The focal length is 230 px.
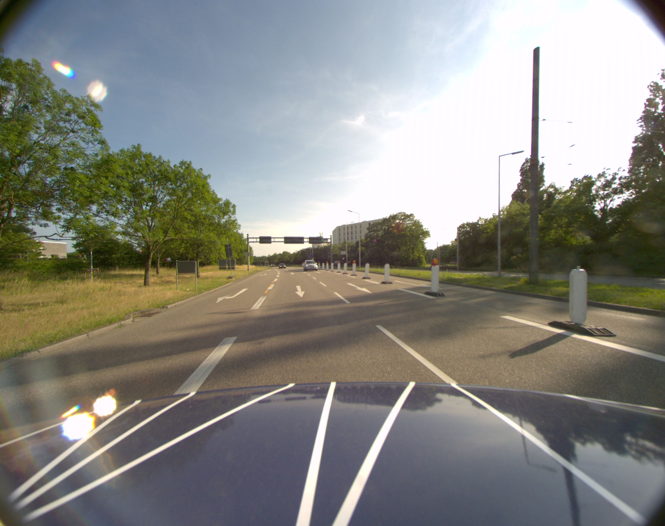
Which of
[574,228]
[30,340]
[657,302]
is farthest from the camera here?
[574,228]

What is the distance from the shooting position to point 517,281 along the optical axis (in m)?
13.3

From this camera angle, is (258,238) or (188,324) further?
(258,238)

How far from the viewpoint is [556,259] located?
24685 mm

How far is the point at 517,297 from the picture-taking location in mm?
8748

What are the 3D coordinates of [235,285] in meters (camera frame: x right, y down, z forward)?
(-7.58, 1.55, 17.99)

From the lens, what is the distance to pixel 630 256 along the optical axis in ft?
67.4

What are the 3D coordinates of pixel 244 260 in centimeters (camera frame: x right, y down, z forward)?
(-2983, -185, 7768)

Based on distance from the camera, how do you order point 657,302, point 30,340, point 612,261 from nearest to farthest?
point 30,340 → point 657,302 → point 612,261

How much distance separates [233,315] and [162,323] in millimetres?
1950

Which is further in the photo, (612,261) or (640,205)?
(640,205)

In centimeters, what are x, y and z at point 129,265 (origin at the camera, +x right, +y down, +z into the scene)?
(-3530, -3, 4033)

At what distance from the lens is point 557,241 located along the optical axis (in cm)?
3049

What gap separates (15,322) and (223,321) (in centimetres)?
625

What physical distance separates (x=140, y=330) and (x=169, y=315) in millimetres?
1999

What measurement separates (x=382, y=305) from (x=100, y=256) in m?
44.0

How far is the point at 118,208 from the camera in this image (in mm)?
13447

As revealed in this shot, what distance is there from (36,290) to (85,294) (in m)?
4.87

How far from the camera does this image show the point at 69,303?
997 cm

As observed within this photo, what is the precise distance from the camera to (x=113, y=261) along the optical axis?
37117mm

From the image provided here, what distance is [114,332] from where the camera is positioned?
6044 mm

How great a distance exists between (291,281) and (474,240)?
41.4 meters

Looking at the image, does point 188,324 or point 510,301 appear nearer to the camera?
point 188,324
